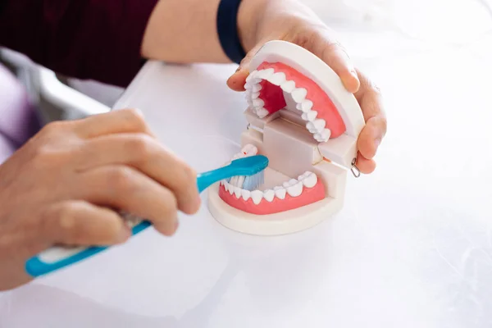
the toothbrush at pixel (x=138, y=225) camera depth = 56.3 centimetres
viewer distance to the dental jaw model at pixel (x=292, y=144) = 68.1 centimetres
extra camera distance the spot at (x=435, y=153) compared to the blue toothbrush handle at pixel (x=83, y=253) = 20.5 centimetres
the toothbrush at pixel (x=138, y=225) to the dental jaw model at pixel (x=292, y=144) dist = 16.8 centimetres
est. distance the spot at (x=2, y=6) to the blue toothbrush handle at pixel (x=83, y=253) = 41.2 centimetres
lens-to-spot at (x=261, y=88) distance = 68.5 centimetres
the spot at (x=2, y=6) depth = 86.8 centimetres
depth at the spot at (x=440, y=184) = 71.4 centimetres
